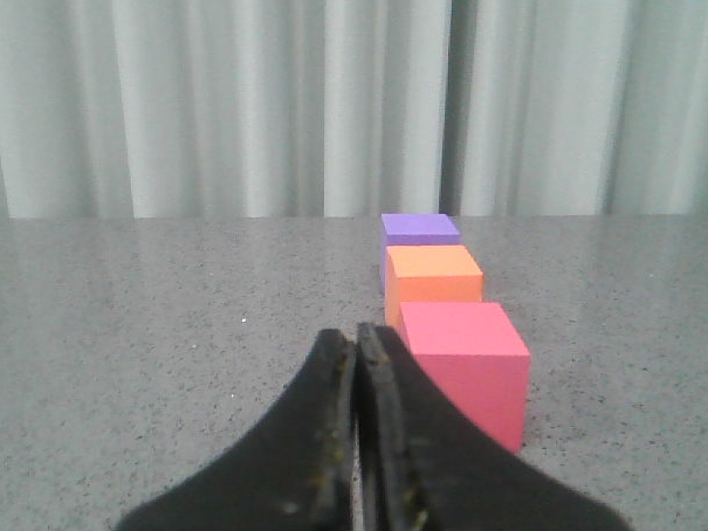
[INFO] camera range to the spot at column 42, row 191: 694 mm
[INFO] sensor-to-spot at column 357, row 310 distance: 474 mm
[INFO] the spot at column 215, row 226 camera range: 680 mm
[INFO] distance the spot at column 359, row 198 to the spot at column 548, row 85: 271 mm
